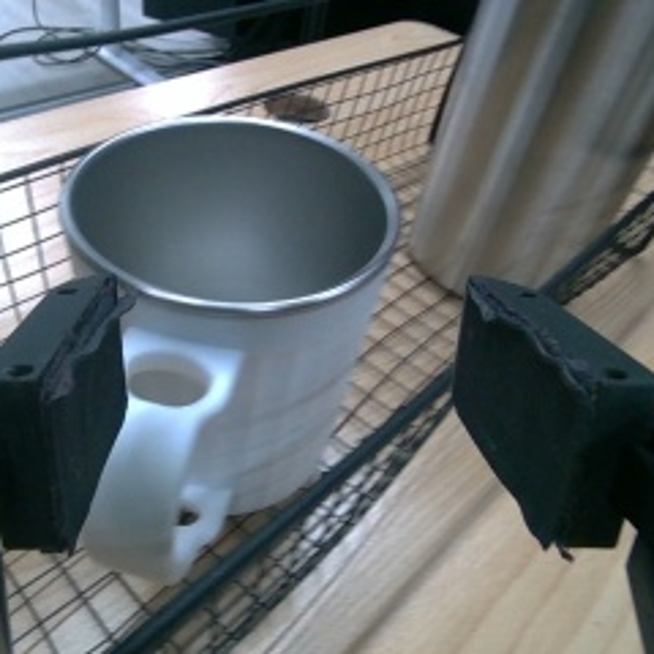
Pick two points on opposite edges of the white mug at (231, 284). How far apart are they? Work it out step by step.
True size ≈ 12.1 cm
Opposite edges: (224, 119), (241, 514)
Apparent size = √((241 - 224)² + (514 - 119)²) = 395 px
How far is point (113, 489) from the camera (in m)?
0.104
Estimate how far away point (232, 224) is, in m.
0.190
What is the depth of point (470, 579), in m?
0.191
